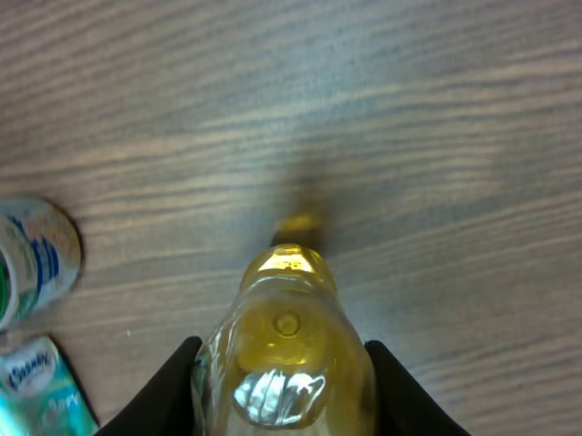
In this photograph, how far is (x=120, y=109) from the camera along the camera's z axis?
227 millimetres

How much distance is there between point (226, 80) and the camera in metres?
0.22

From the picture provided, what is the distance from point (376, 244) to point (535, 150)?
10.1cm

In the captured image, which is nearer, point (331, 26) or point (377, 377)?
point (377, 377)

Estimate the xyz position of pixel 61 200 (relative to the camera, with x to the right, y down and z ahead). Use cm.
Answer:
(-13.9, -1.1, 23.8)

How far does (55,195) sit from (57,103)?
0.05 m

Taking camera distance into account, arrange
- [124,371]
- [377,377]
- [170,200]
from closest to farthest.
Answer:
[377,377] → [170,200] → [124,371]

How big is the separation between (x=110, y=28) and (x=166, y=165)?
82mm

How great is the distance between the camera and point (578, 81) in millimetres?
206

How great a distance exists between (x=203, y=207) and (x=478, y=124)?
0.532 feet

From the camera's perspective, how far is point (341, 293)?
235 millimetres

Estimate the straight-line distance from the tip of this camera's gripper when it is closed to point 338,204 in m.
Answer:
0.14

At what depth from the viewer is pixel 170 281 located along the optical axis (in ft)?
0.79

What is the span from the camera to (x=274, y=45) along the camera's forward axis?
0.703ft

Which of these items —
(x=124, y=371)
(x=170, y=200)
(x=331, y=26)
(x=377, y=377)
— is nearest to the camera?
(x=377, y=377)

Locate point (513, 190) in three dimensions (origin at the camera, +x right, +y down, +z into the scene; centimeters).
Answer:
(12.5, -1.5, 21.8)

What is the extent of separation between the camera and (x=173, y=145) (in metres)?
0.23

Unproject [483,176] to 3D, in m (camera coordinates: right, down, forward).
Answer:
(0.108, -0.023, 0.218)

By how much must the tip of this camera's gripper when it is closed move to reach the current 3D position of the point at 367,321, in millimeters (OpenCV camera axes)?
(46, 28, 142)

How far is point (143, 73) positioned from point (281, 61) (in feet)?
0.26

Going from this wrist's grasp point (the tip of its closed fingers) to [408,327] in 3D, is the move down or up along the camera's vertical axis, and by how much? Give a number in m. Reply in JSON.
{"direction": "down", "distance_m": 0.032}

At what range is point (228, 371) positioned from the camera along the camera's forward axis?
7.3 cm

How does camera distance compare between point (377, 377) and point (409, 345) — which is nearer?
point (377, 377)

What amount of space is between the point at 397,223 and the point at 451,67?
9.0 centimetres

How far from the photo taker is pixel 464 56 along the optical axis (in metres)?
0.21

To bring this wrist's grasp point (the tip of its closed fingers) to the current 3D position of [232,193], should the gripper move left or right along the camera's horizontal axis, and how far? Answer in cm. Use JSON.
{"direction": "left", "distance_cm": 3.5}
